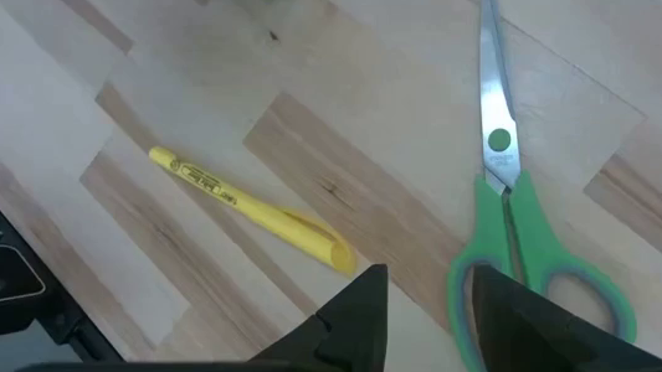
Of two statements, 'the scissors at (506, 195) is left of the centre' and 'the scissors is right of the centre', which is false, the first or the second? The first.
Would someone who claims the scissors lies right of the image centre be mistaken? No.
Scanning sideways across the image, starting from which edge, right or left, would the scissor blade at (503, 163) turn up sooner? Right.
